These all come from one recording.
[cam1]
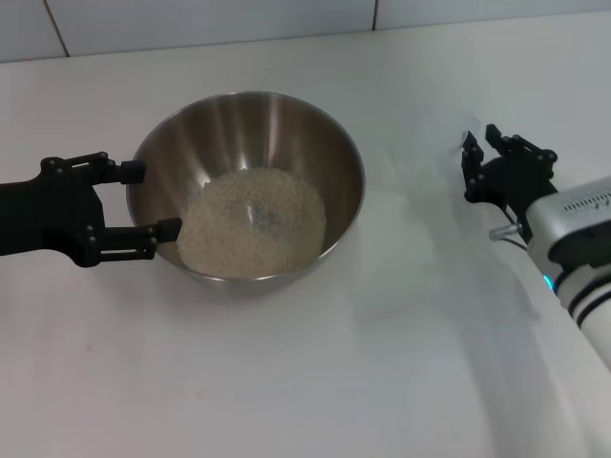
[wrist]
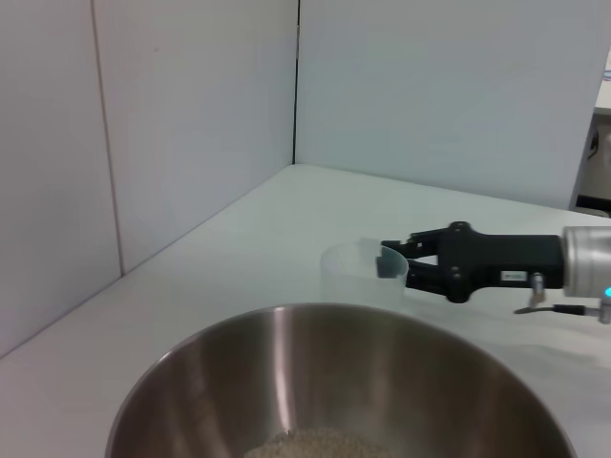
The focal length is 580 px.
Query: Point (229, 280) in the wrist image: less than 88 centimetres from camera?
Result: yes
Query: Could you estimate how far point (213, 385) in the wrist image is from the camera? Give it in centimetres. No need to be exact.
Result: Approximately 35 centimetres.
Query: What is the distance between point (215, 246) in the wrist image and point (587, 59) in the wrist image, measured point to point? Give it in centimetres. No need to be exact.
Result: Approximately 49 centimetres.
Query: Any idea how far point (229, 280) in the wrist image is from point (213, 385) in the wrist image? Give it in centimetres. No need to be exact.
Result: I get 24 centimetres.
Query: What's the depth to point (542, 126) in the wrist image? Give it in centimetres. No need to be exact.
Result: About 74 centimetres.
